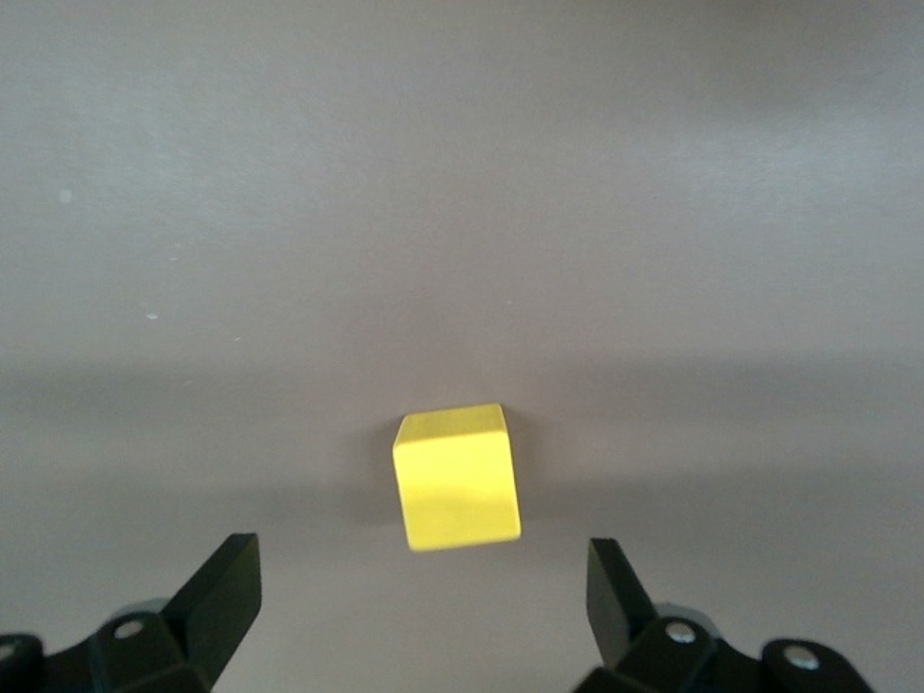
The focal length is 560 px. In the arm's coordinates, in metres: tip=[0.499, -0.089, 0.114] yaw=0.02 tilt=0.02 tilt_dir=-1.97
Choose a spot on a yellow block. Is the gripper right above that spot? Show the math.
Yellow block: pixel (455, 477)
Spot straight below the gripper: (439, 463)
Gap right in the picture ≈ 0.007 m
Gap up in the picture ≈ -0.006 m
Picture right, in the arm's axes = (cos(yaw), sin(yaw)) = (cos(0.02), sin(0.02)) = (1.000, 0.020)
Picture up, in the arm's axes = (-sin(yaw), cos(yaw)) = (-0.020, 1.000)
Move = gap right · picture right + gap up · picture up = 0.007 · (1.000, 0.020) + (-0.006) · (-0.020, 1.000) = (0.007, -0.006) m
Goal = tip + move = (0.499, -0.089) + (0.007, -0.006) = (0.506, -0.095) m
Length of the move = √(0.007² + (-0.006)²) = 0.009 m
Lined up (within 0.02 m)? 0.009 < 0.02, so yes
